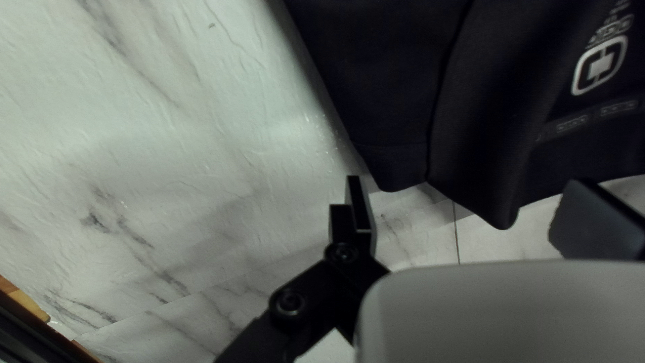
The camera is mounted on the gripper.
**How far from the camera would you say the garment @ 403,87 is? (Unit: meters) Number only.**
0.171

**what is distance of pixel 223,175 to the camera
(Unit: meters) Number only.**
0.196

**How much farther than pixel 552,292 is pixel 486,194 from the camera? (Unit: meters) Number only.**
0.123

**Checking: how far is pixel 249,272 from my camera right now? (Unit: meters) Number only.**
0.240

**Tell me the distance from the camera to pixel 414,191. (Unit: meters) Number only.**
0.229

**What is the true 3D distance from the garment @ 403,87 to pixel 249,272? (Unit: meters) Number only.**
0.154

**What's the camera depth reading for pixel 299,138? (Unit: meters) Number only.**
0.193

